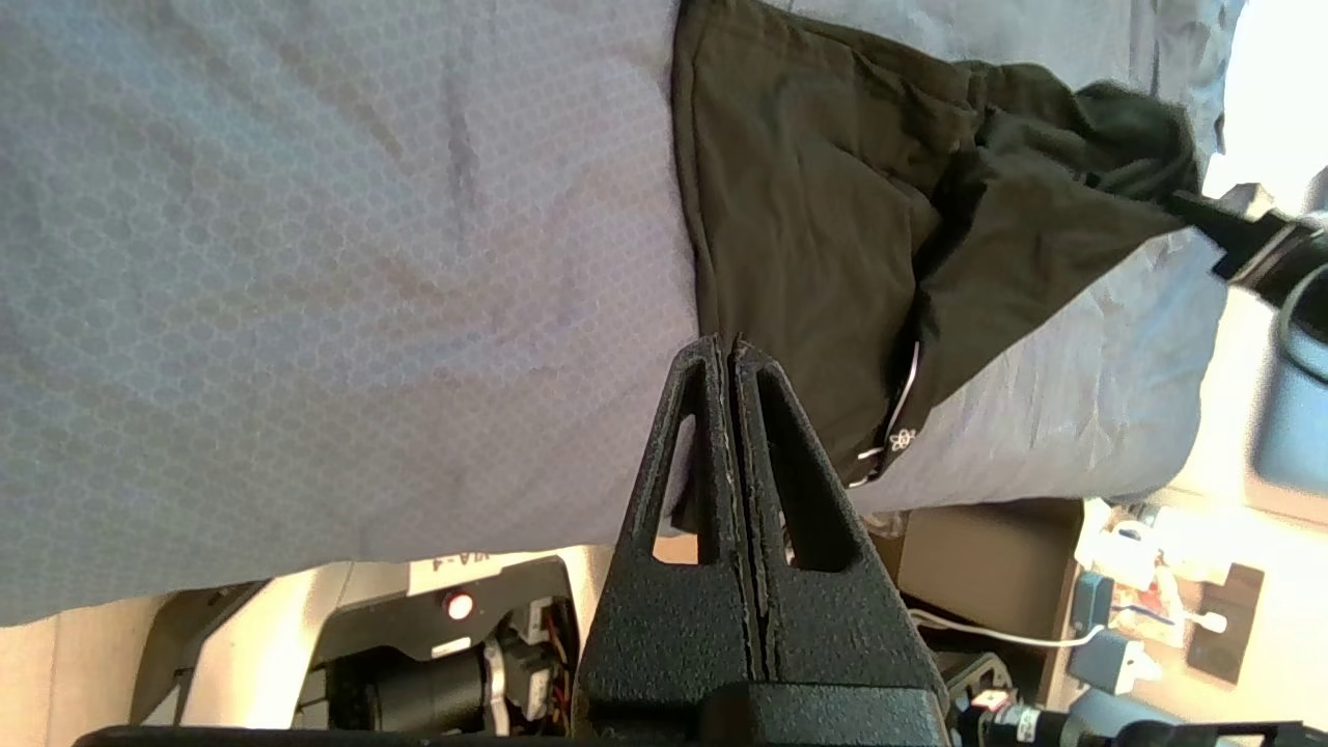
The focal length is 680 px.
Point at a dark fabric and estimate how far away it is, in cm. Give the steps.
Location: (919, 190)
Edges: (850, 480), (946, 64)
Size in pixels = sqrt((946 - 850)**2 + (480 - 64)**2) = 427 px
Actual size ~ 28.2 cm
Depth = focal length * actual size / size in pixels = 680 * 28.2 / 427 = 44.9 cm
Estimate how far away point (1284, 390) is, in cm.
129.2
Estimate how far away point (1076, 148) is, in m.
0.48
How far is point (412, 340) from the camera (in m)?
0.27
